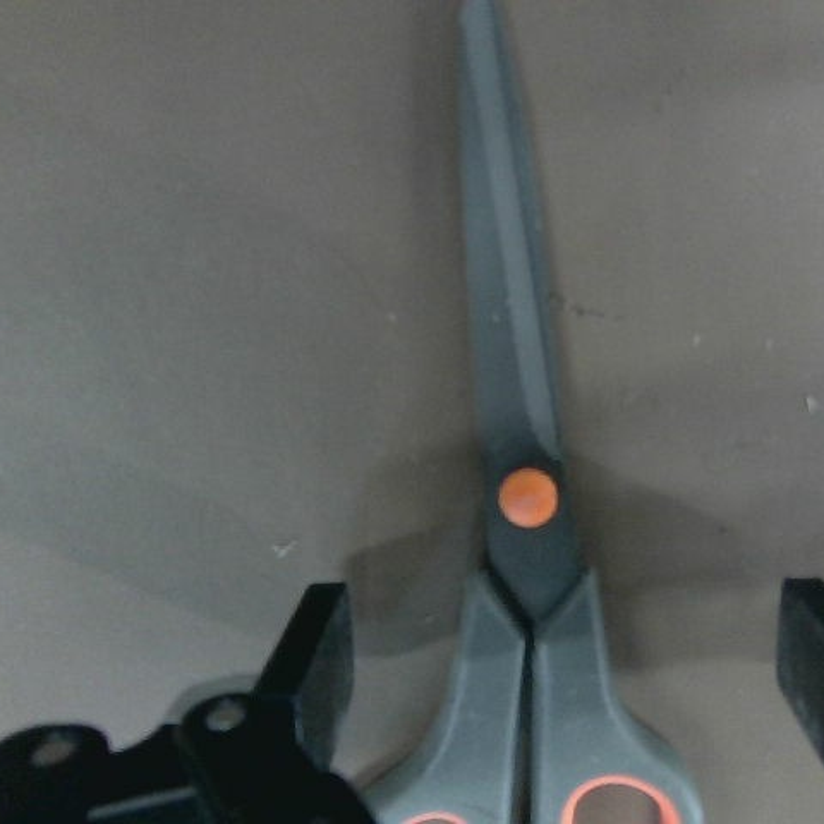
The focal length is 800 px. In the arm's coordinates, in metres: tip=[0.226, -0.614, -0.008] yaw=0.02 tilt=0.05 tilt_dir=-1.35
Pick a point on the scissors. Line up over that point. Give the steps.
Scissors: at (534, 730)
Going straight down, the gripper lands at: (566, 604)
Error right in the image ~ -0.006 m
Error up in the image ~ -0.013 m
Image right, in the arm's axes = (cos(yaw), sin(yaw)) = (cos(0.02), sin(0.02)) = (1.000, 0.020)
Image up, in the arm's axes = (-sin(yaw), cos(yaw)) = (-0.020, 1.000)
Move = error right * image right + error up * image up = -0.006 * (1.000, 0.020) + (-0.013) * (-0.020, 1.000) = (-0.006, -0.013) m
New position = tip + move = (0.226, -0.614) + (-0.006, -0.013) = (0.220, -0.627) m
Length of the move = sqrt((-0.006)**2 + (-0.013)**2) = 0.014 m
Lined up already (within 0.02 m)? 0.014 < 0.02, so yes
